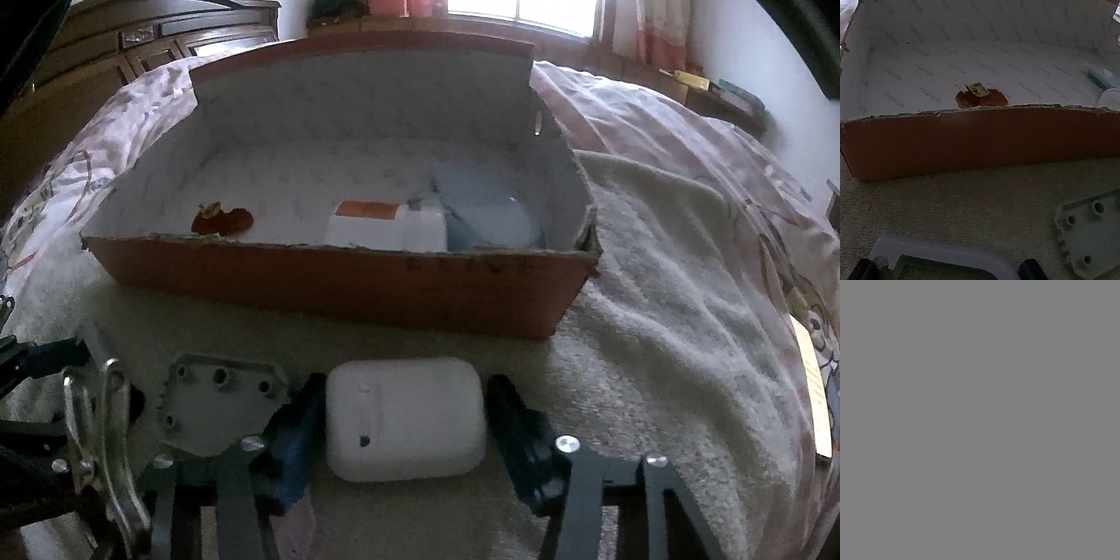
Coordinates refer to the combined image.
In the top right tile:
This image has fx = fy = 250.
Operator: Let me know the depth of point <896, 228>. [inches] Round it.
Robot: Around 5in.
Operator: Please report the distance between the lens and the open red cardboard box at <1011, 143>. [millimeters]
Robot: Around 130mm.
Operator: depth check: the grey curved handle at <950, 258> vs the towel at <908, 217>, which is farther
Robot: The towel is farther.
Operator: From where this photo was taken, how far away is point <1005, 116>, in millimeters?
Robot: Estimated at 112mm.
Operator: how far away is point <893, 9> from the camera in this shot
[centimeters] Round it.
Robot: It's about 20cm away.
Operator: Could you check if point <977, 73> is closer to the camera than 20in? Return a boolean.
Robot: true
